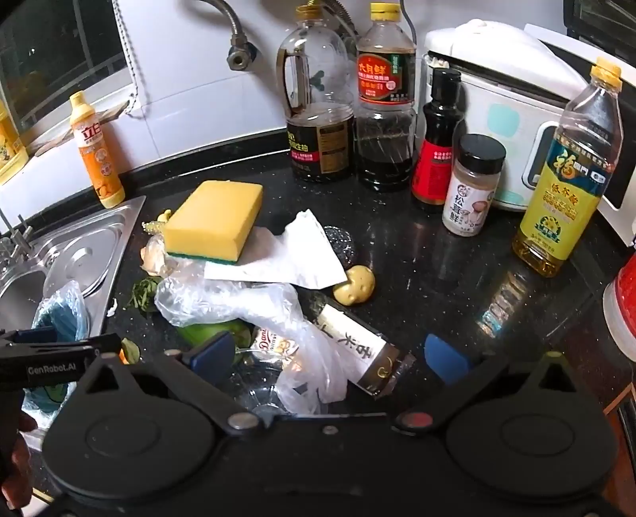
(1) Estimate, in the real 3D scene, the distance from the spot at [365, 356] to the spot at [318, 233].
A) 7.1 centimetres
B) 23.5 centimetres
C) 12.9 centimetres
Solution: C) 12.9 centimetres
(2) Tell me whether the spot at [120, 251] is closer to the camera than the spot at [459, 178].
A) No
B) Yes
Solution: A) No
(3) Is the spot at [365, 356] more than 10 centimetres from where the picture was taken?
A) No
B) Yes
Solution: B) Yes
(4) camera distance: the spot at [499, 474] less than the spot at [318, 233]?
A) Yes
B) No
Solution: A) Yes
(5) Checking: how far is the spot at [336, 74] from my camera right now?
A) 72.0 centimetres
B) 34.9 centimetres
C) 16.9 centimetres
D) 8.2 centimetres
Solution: B) 34.9 centimetres
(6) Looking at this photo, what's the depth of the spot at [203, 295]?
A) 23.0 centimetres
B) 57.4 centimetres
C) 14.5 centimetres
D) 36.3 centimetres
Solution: A) 23.0 centimetres
